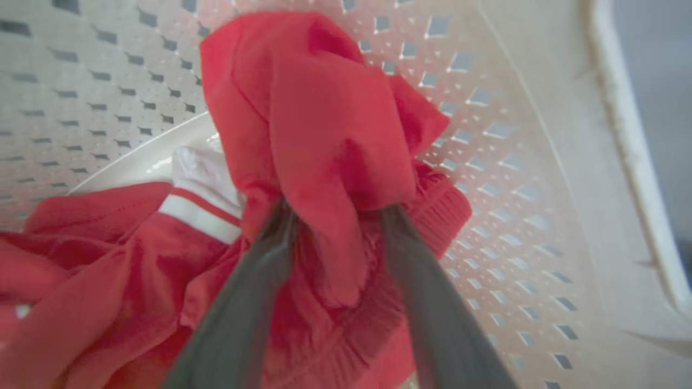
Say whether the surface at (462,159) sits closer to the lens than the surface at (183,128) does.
yes
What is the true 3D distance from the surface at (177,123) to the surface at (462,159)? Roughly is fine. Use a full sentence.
The vector from the surface at (177,123) to the surface at (462,159) has a length of 15 centimetres.
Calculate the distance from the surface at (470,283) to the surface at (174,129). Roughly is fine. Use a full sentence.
The segment joining the surface at (470,283) and the surface at (174,129) has a length of 20 centimetres.
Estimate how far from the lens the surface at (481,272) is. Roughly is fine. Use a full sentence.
The distance between the lens and the surface at (481,272) is 15 centimetres.
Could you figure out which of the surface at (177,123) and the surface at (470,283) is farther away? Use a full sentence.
Between the surface at (177,123) and the surface at (470,283), the object deeper in the scene is the surface at (470,283).
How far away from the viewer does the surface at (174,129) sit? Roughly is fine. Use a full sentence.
Along the camera's viewing axis, the surface at (174,129) is 15 centimetres out.
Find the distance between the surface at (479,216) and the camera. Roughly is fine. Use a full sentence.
Seen from the camera, the surface at (479,216) lies at a depth of 14 centimetres.
